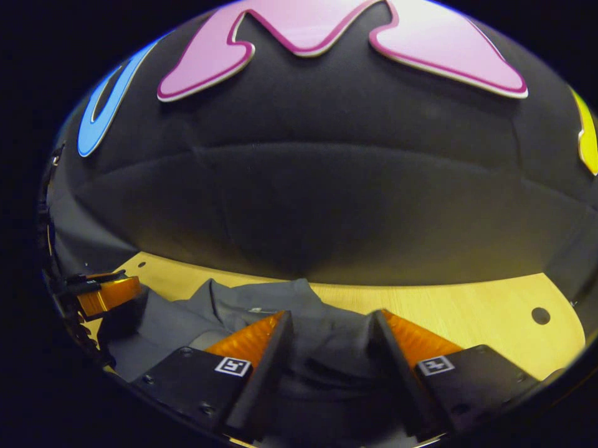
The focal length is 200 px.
**How much is the distance from the table at (481, 311) to the surface at (197, 183) in inches?**
The table at (481, 311) and the surface at (197, 183) are 16.9 inches apart.

**Straight-line distance, the surface at (302, 275) to the garment at (232, 308) in inches?**
distance from the surface at (302, 275) to the garment at (232, 308) is roughly 4.7 inches

**Please tell me the depth of the garment at (232, 308) as seen from the camera. I need it in inches.**
Seen from the camera, the garment at (232, 308) lies at a depth of 9.8 inches.

**Between the surface at (302, 305) and the surface at (324, 235), what's the distance in inches?**
The straight-line distance between the surface at (302, 305) and the surface at (324, 235) is 4.6 inches.

**Give me the range from the camera to the table at (481, 311). I need it in inches.**
By my estimate, the table at (481, 311) is 6.8 inches from the camera.

**i need the depth for the surface at (238, 89)
I need it in inches.**
Along the camera's viewing axis, the surface at (238, 89) is 4.8 inches out.

